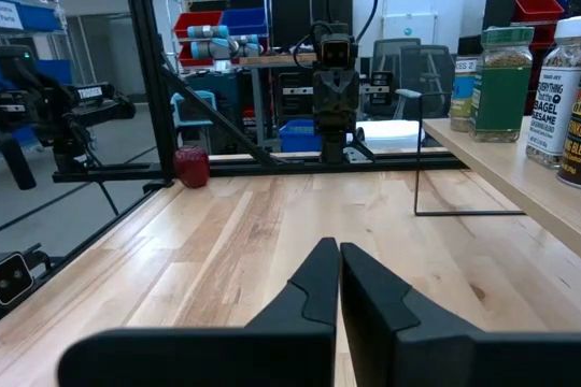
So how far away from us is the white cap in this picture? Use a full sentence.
Measured from the camera, the white cap is 243 mm away.
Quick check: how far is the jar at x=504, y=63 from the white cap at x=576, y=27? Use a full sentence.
The white cap at x=576, y=27 lies at a distance from the jar at x=504, y=63 of about 86 mm.
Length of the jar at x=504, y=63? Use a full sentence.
The real-world length of the jar at x=504, y=63 comes to approximately 106 mm.
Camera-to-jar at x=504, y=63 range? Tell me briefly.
The jar at x=504, y=63 is at a depth of 329 mm.
